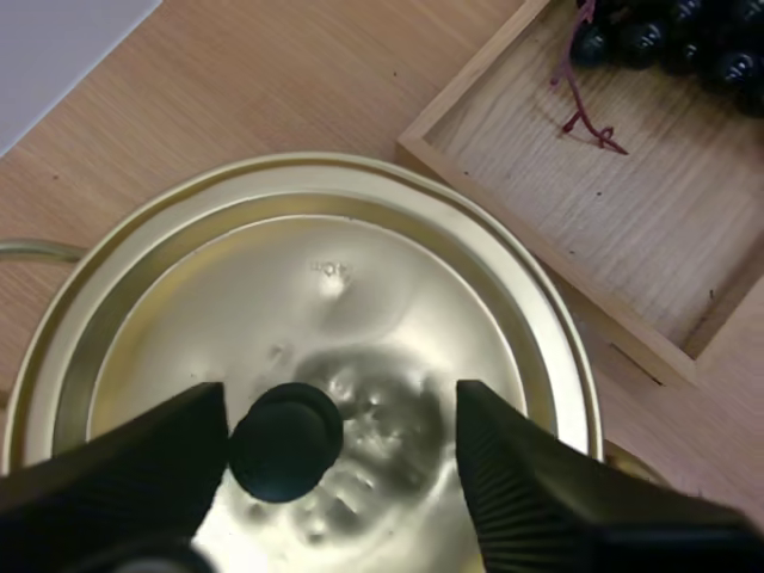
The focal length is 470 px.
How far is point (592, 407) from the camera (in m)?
0.133
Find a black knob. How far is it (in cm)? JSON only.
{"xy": [285, 439], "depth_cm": 10.8}
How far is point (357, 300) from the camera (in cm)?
14.2
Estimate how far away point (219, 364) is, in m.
0.138
